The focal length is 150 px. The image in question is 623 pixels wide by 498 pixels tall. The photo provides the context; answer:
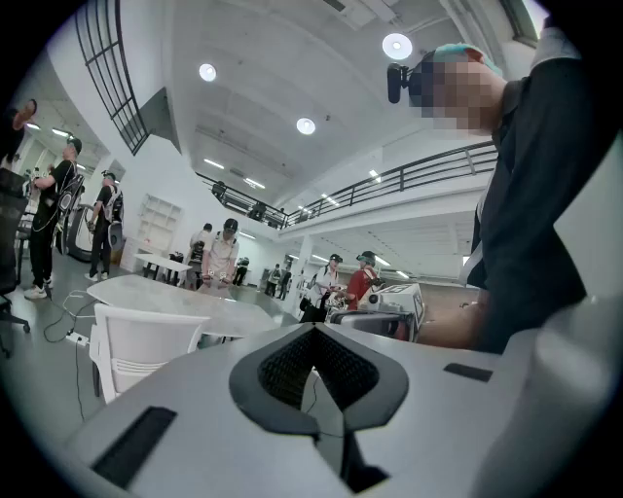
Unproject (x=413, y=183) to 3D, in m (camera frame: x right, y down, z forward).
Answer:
(1.970, -1.314, 2.388)

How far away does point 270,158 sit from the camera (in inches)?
228.42

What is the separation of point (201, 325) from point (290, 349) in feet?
2.31

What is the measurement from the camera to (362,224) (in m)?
2.94

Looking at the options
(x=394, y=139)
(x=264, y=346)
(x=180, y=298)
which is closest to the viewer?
(x=264, y=346)

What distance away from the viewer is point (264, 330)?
87.1 cm

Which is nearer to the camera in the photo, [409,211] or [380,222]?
[409,211]

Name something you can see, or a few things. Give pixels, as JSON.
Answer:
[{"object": "chair", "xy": [146, 345]}]

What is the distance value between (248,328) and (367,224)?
8.937 ft

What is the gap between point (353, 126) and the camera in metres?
3.54

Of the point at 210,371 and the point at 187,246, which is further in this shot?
the point at 187,246

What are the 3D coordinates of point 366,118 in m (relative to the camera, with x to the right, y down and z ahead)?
(1.523, -3.720, 3.147)

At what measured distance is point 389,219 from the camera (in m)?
2.44

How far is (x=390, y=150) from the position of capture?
10.503 ft

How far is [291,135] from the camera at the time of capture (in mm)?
4504

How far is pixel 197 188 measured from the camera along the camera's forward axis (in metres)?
3.35

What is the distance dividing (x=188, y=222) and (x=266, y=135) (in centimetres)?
427.0

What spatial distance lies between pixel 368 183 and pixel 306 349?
4.10 meters
